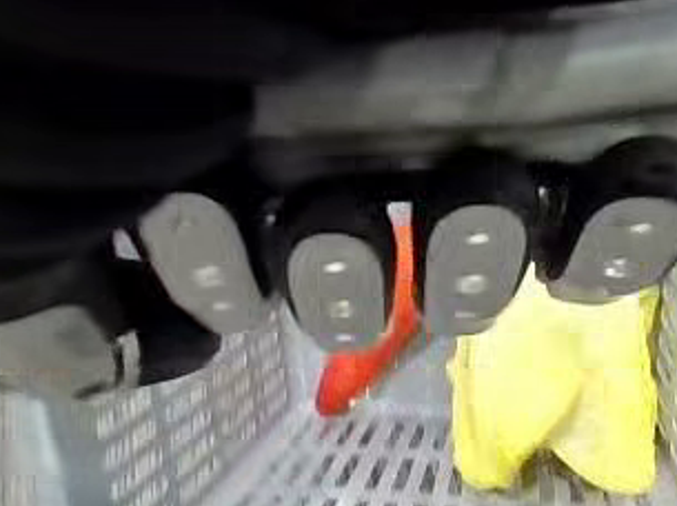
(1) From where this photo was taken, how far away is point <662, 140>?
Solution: approximately 7.7 centimetres
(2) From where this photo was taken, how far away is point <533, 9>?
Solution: approximately 7.4 centimetres
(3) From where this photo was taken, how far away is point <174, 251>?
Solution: approximately 8.5 centimetres
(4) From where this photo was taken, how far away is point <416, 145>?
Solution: approximately 8.1 centimetres
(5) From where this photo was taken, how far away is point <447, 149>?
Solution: approximately 8.1 centimetres
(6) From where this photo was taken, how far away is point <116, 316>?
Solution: approximately 8.7 centimetres
